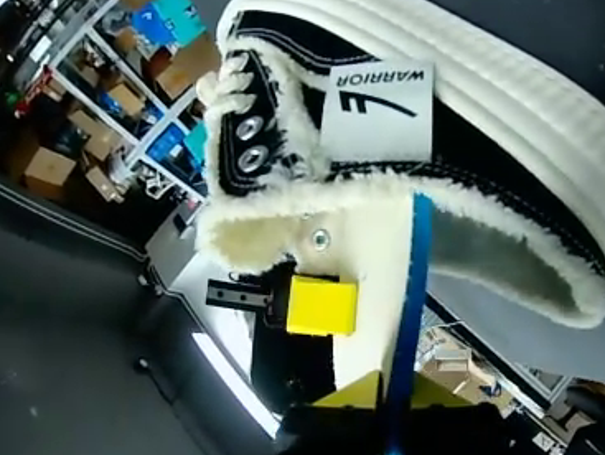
* **3D distance between the point at (x=432, y=89) and the point at (x=516, y=66):** 3.0 cm
* **camera depth of the point at (x=290, y=442):** 6.8 cm
* **the point at (x=516, y=66) depth value:** 8.7 cm
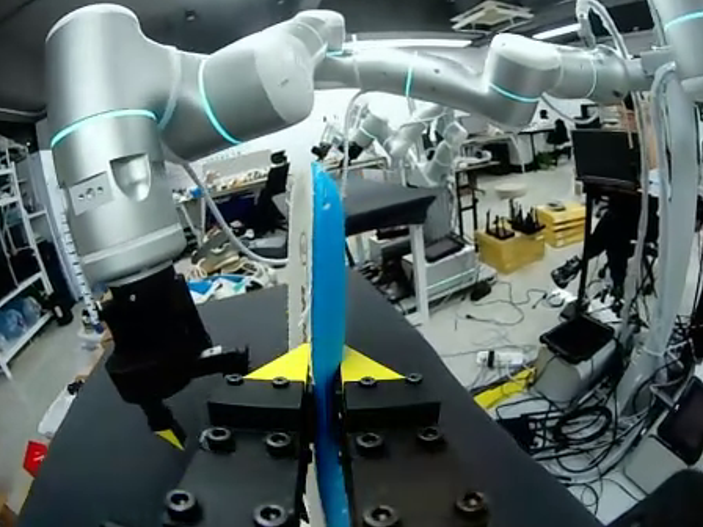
* **3D distance between the point at (x=441, y=206) and the point at (x=509, y=47):** 168.9 cm
* **camera depth of the point at (x=270, y=350):** 59.4 cm
* **the point at (x=509, y=47) depth value:** 44.2 cm
